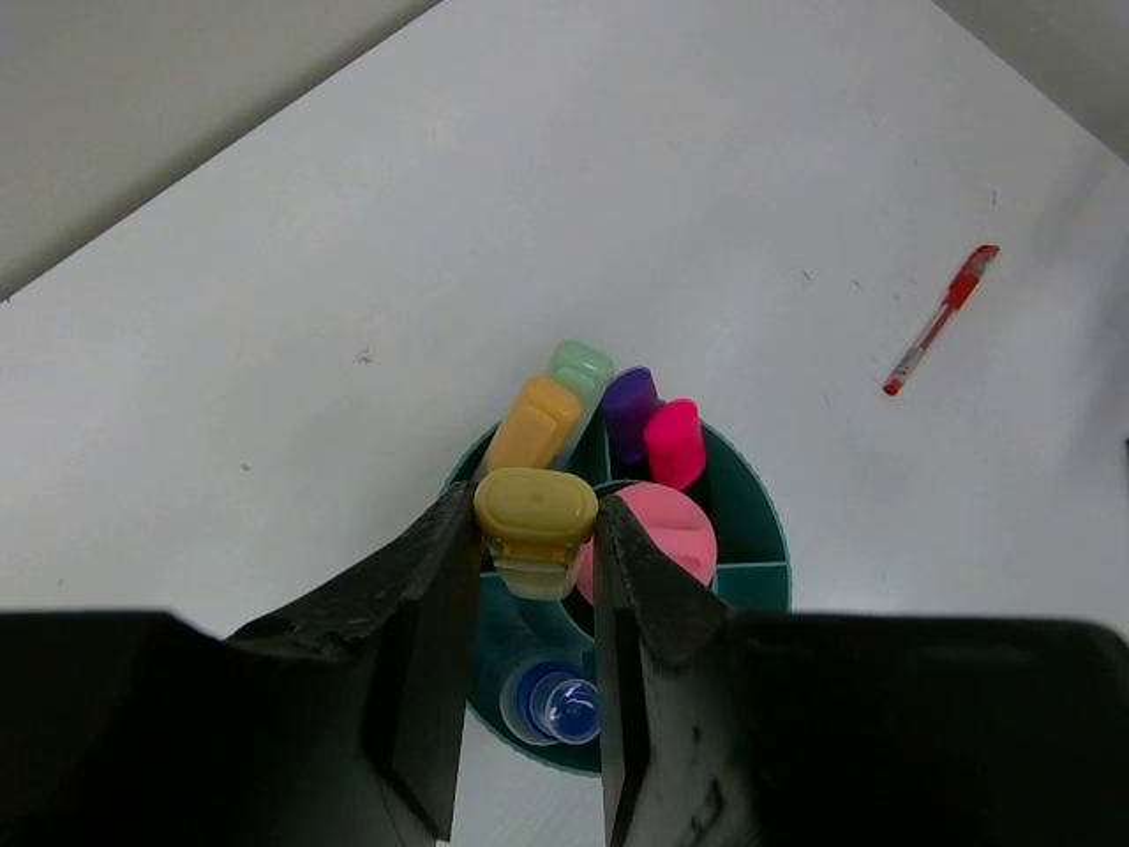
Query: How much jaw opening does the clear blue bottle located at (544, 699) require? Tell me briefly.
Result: Probably around 1.1 inches.
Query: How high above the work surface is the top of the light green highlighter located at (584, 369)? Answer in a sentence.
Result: Its top is 5.1 inches up.
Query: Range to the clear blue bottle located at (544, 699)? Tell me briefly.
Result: Roughly 8.7 inches.
